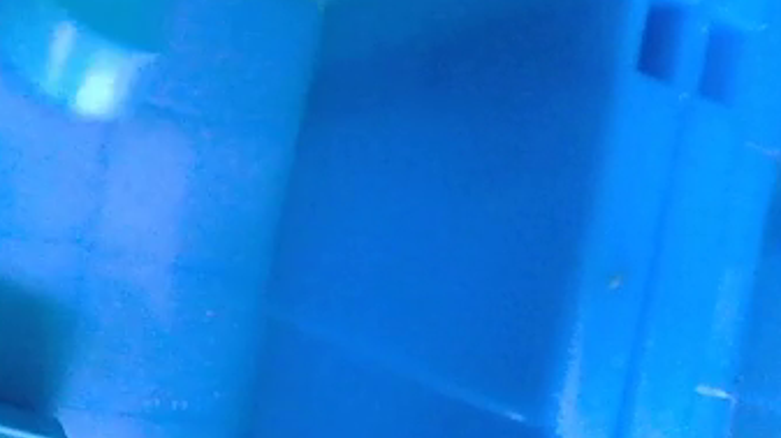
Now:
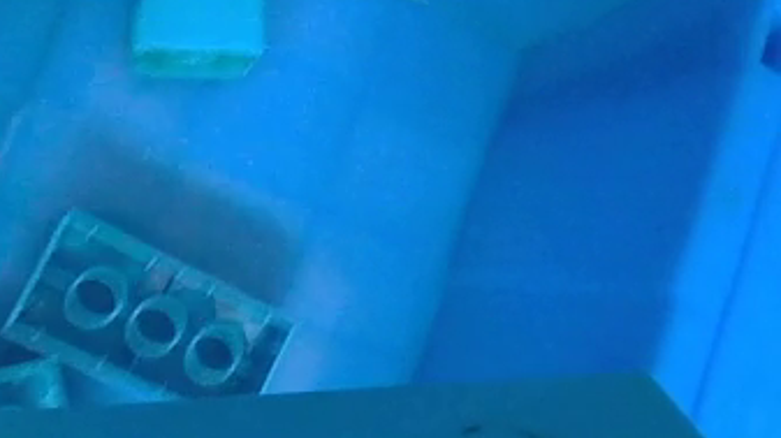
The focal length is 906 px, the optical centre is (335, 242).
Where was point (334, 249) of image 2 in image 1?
[117, 302]
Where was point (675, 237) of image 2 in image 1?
[544, 328]
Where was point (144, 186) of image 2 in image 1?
out of view
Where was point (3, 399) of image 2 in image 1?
out of view
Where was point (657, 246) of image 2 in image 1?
[520, 336]
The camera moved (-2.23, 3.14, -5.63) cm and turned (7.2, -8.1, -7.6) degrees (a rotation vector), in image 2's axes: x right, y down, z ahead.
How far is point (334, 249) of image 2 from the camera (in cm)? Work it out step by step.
In image 1: (117, 302)
Lens distortion: small
Without the rotation = (117, 302) rotated by (-7.2, 8.1, 7.6) degrees = (233, 394)
Parallax in y = 394 - 249 = 145 px
Pixels from centre = 394 - 242 = 152 px
Depth = (focal length × move down - pixels from centre × move ahead) / parallax = (906 × 3.14 - 152 × (-5.63)) / 145 = (2844.84 - (-855.76)) / 145 = 3700.6 / 145 = 25.5 cm
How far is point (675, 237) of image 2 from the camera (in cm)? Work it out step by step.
In image 1: (544, 328)
Lens distortion: small
Without the rotation = (544, 328) rotated by (-7.2, 8.1, 7.6) degrees = (668, 489)
Parallax in y = 489 - 237 = 252 px
Pixels from centre = 489 - 242 = 247 px
Depth = (focal length × move down - pixels from centre × move ahead) / parallax = (906 × 3.14 - 247 × (-5.63)) / 252 = (2844.84 - (-1390.61)) / 252 = 4235.45 / 252 = 16.8 cm
